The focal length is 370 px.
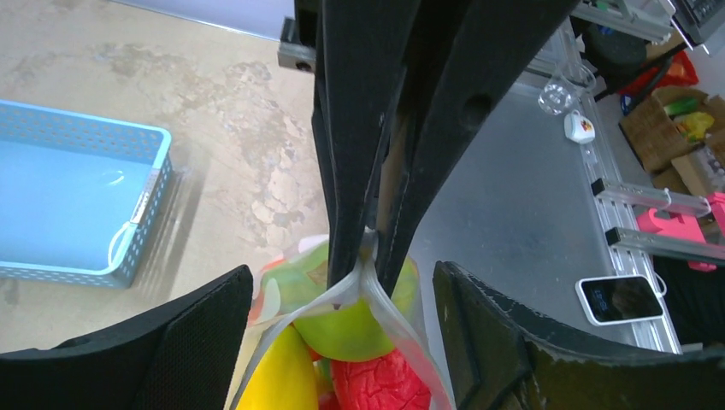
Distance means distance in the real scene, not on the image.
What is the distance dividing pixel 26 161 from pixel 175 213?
0.215 metres

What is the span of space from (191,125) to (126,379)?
623 mm

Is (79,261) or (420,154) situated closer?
(420,154)

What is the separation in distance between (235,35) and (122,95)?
25.2cm

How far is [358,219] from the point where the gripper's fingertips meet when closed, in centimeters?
5.0

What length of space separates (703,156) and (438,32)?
254.2 cm

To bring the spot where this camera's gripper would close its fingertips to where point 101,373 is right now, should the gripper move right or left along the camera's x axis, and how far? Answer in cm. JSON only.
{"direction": "left", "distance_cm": 3.3}

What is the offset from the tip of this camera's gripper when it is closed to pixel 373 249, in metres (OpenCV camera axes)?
(0.010, -0.011, -0.030)

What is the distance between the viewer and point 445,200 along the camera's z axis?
25.43 inches

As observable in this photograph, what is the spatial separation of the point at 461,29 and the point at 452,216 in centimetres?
57.5

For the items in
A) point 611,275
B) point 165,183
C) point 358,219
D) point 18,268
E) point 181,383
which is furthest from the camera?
point 611,275

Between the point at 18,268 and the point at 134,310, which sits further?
the point at 134,310

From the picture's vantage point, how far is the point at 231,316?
108 mm

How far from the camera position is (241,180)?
1.896 ft

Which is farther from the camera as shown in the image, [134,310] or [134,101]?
[134,101]

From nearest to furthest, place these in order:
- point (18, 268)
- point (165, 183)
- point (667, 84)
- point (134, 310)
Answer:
1. point (18, 268)
2. point (134, 310)
3. point (165, 183)
4. point (667, 84)

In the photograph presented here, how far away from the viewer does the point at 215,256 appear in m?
0.510

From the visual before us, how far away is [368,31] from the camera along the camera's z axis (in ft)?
0.246

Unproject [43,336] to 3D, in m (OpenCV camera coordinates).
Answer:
(-0.373, 0.148, 0.417)

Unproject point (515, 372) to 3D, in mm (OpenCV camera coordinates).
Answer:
(27, 31, 68)

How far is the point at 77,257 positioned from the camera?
0.465 m

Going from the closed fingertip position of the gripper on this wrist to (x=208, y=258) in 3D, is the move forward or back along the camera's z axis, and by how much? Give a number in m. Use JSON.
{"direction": "forward", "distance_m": 0.358}

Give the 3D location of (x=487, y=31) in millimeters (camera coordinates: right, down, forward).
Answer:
(24, -36, 74)

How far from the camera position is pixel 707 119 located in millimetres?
2045

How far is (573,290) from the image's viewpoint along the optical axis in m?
0.618

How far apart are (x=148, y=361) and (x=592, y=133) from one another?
93.1cm

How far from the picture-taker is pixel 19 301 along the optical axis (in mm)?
429
